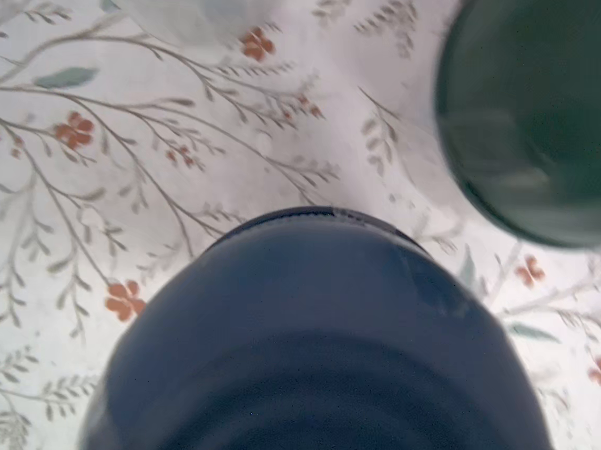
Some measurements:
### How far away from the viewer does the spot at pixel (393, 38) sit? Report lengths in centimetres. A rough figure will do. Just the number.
16

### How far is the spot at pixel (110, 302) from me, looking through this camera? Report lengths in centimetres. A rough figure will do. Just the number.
17

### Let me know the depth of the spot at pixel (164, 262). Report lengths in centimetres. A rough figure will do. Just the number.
17

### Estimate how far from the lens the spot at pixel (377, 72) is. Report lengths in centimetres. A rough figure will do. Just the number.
16

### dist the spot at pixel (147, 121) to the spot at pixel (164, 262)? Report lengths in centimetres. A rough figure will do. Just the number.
6

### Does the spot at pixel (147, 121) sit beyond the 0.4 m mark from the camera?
No

